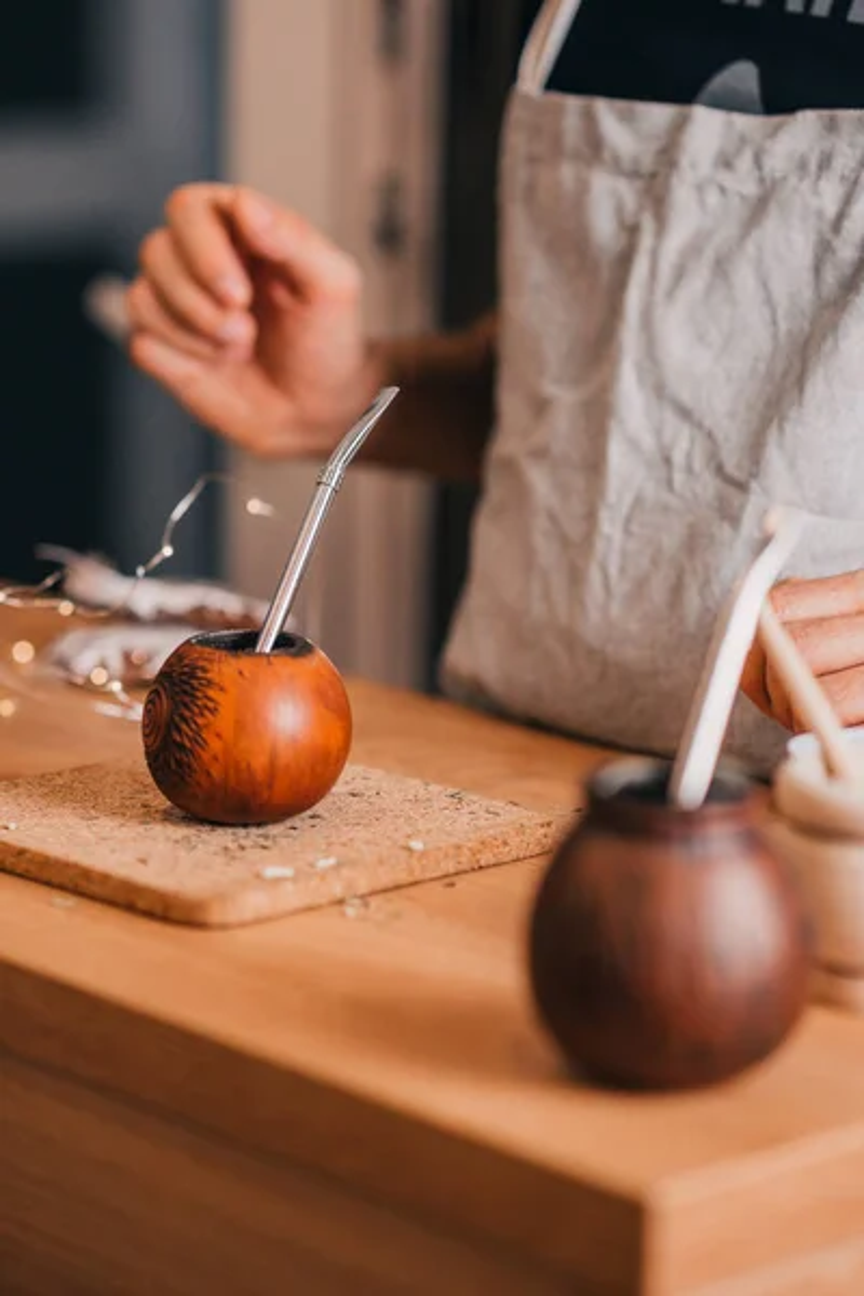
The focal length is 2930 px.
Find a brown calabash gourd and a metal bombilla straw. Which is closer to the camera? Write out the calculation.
Brown calabash gourd: at (668, 936), depth: about 88.6 cm
Metal bombilla straw: at (318, 519), depth: about 116.4 cm
Comparison: 88.6 < 116.4
Closer: brown calabash gourd
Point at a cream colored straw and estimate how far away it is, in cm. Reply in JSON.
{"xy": [729, 664], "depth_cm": 97.5}
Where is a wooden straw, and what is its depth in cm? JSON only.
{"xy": [806, 696], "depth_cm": 98.1}
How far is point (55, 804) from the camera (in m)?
1.191
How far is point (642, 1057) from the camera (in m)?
0.898
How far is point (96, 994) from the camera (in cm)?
99.6
